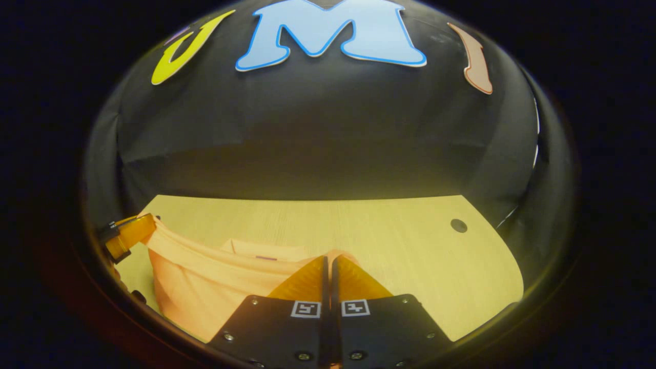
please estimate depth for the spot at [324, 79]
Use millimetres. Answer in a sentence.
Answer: The distance from the camera to the spot at [324, 79] is 227 millimetres.
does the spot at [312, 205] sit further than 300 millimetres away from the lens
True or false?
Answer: True.
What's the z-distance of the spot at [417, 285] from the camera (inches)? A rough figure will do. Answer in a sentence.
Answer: The depth of the spot at [417, 285] is 8 inches.
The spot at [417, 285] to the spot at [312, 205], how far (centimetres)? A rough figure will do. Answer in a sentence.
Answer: The spot at [417, 285] and the spot at [312, 205] are 31 centimetres apart.
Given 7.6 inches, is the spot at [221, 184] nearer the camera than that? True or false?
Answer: False.
